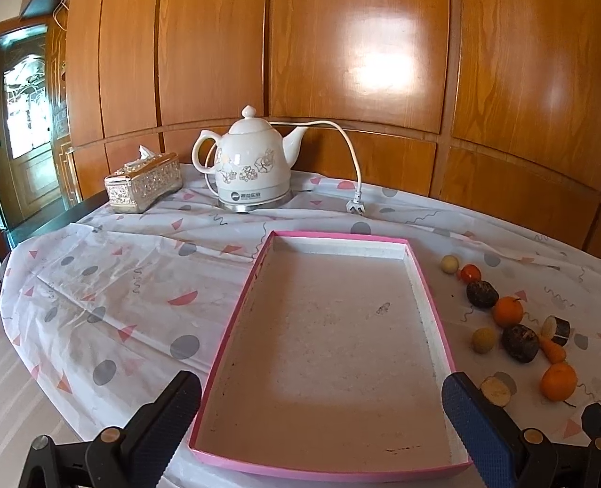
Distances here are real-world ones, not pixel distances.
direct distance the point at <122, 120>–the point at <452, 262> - 105.1 centimetres.
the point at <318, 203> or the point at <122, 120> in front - The point at <318, 203>.
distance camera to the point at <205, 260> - 38.6 centimetres.
